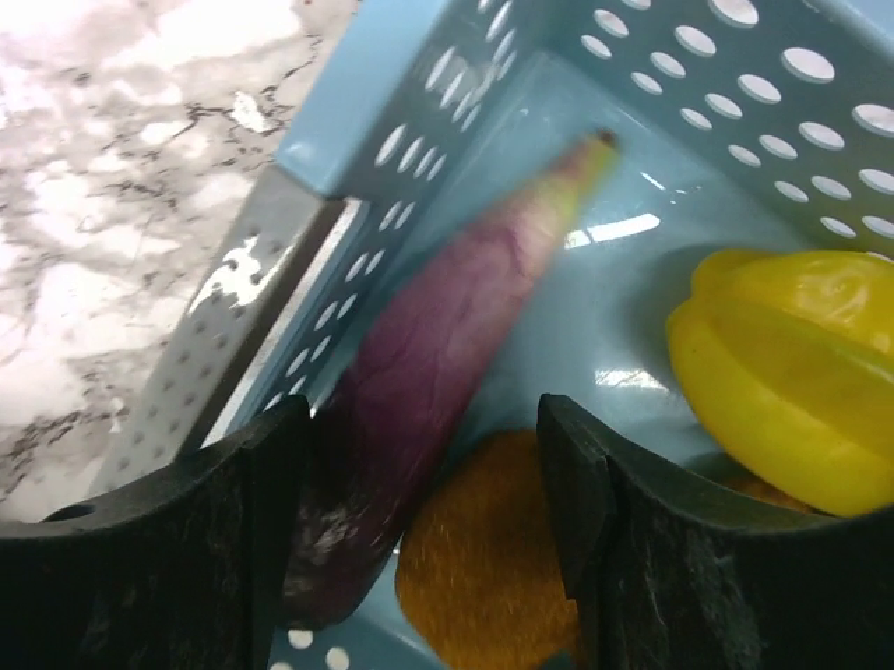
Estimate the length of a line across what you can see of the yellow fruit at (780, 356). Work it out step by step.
True size ~ 5.8 cm
Edge pixels: (780, 256), (780, 490)
Size in pixels = 490 - 256 = 234 px
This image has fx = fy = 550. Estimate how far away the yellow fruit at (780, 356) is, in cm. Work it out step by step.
Distance from the camera = focal length * true size / size in pixels = 550 * 5.8 / 234 = 13.6 cm
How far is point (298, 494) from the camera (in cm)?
13.4
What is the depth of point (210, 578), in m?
0.08
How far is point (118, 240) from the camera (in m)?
0.18
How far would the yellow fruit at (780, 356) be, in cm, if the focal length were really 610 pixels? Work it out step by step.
Distance from the camera = focal length * true size / size in pixels = 610 * 5.8 / 234 = 15.1 cm
